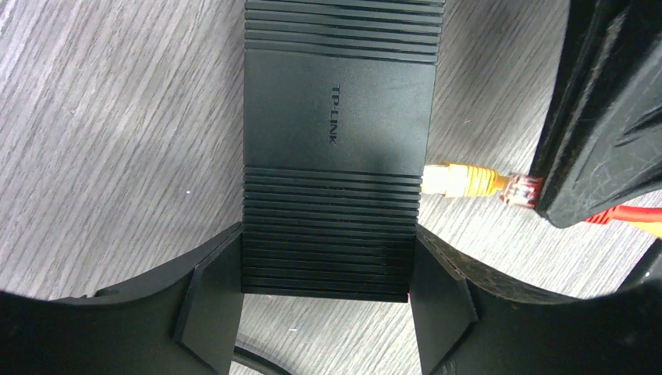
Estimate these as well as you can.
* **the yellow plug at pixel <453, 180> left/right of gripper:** right
